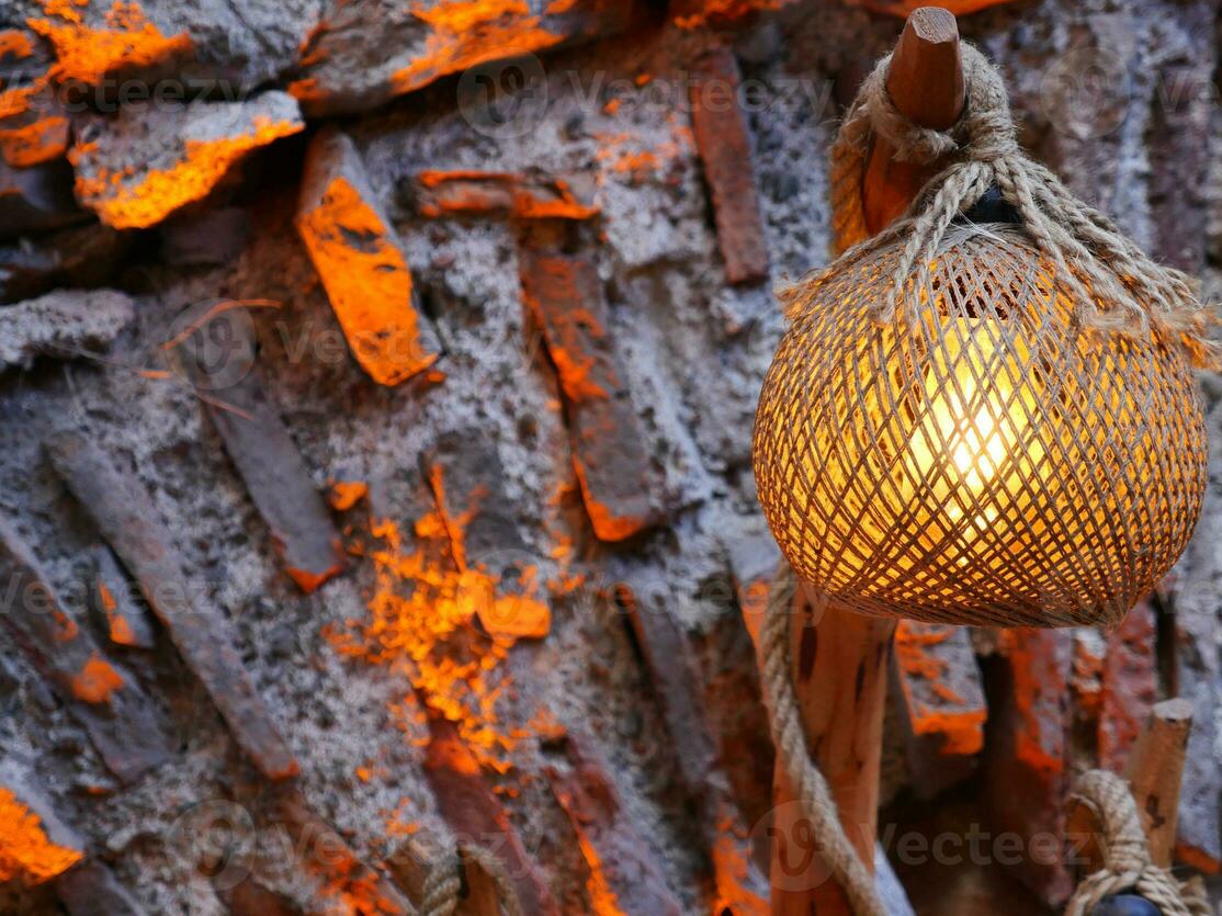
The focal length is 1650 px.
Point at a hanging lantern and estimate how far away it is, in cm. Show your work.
Location: (985, 405)
Opposite edges: (955, 623), (994, 71)
Size in the image = √((994 − 955)² + (623 − 71)²) = 553 px
Physical size ≈ 27.7 cm
Depth = focal length × physical size ÷ size in the image = 1650 × 27.7 ÷ 553 = 82.6 cm
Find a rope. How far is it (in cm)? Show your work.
Location: (1027, 191)
Opposite edges: (836, 136), (1213, 320)
Size in the image = √((1213 − 836)² + (320 − 136)²) = 420 px
Physical size ≈ 22.2 cm
Depth = focal length × physical size ÷ size in the image = 1650 × 22.2 ÷ 420 = 87.2 cm
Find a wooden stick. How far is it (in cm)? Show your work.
Location: (920, 102)
Opposite edges: (879, 232), (945, 9)
Size in the image = √((945 − 879)² + (232 − 9)²) = 233 px
Physical size ≈ 12.4 cm
Depth = focal length × physical size ÷ size in the image = 1650 × 12.4 ÷ 233 = 87.8 cm
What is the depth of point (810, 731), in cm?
109.6
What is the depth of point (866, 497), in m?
0.82
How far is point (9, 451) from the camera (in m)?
1.32
